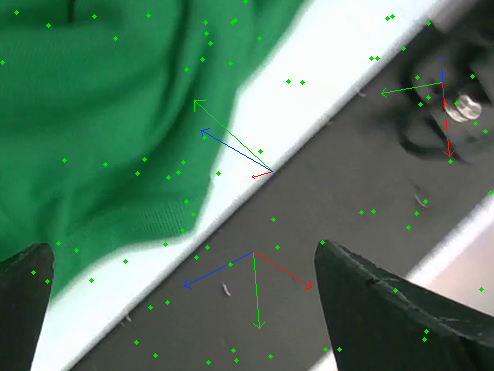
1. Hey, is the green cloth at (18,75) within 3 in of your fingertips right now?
Nope.
